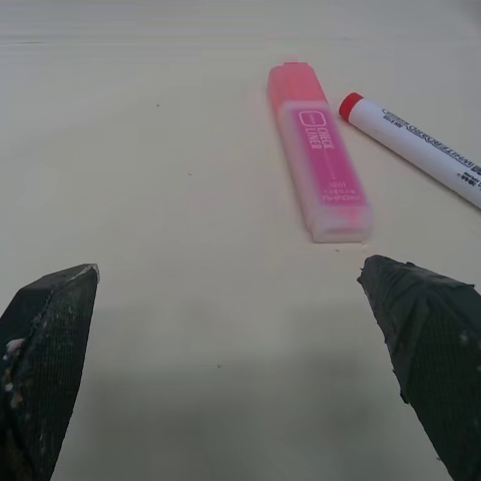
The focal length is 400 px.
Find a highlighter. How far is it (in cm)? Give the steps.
Position in the image: (319, 163)
Edge pixels: (288, 164), (344, 145)
Size in pixels = sqrt((344 - 288)^2 + (164 - 145)^2) = 59 px
Actual size ≈ 2.4 cm
Distance = focal length * actual size / size in pixels = 400 * 2.4 / 59 = 16.3 cm
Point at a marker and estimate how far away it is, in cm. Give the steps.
Position in the image: (433, 159)
Edge pixels: (428, 175), (447, 147)
Size in pixels = sqrt((447 - 428)^2 + (175 - 147)^2) = 34 px
Actual size ≈ 1.4 cm
Distance = focal length * actual size / size in pixels = 400 * 1.4 / 34 = 16.5 cm
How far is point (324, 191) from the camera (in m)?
0.15
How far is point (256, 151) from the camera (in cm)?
18.5
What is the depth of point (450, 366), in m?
0.07
